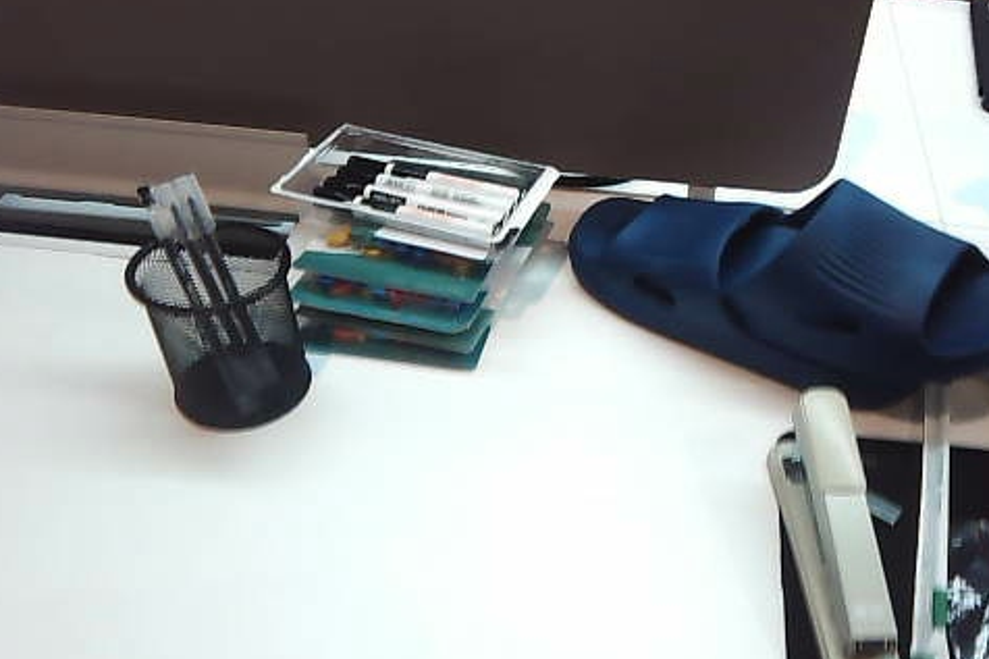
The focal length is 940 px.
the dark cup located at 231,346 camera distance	55.3 cm
